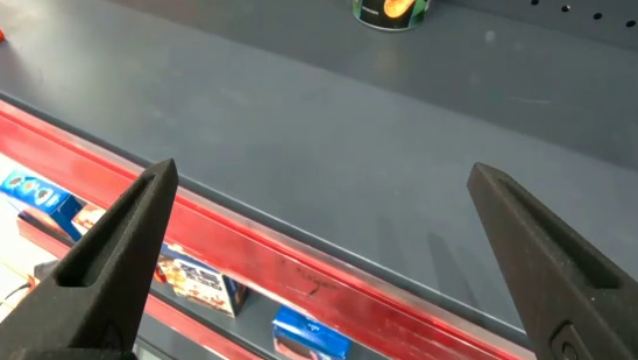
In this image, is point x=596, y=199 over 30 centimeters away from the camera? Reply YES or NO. NO
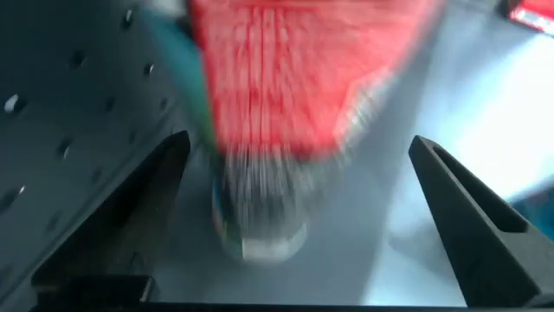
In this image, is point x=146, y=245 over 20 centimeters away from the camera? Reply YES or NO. NO
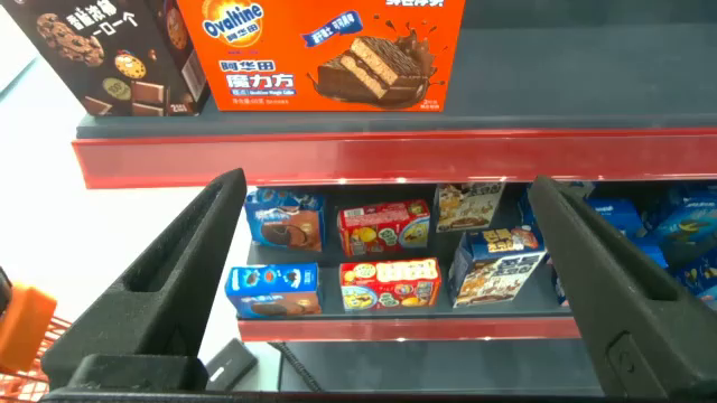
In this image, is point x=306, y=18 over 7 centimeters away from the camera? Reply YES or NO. YES
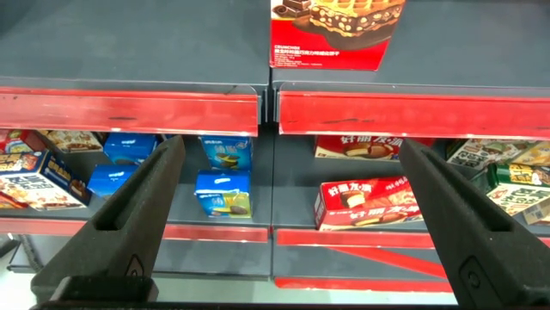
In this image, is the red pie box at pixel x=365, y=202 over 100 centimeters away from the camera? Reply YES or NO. NO
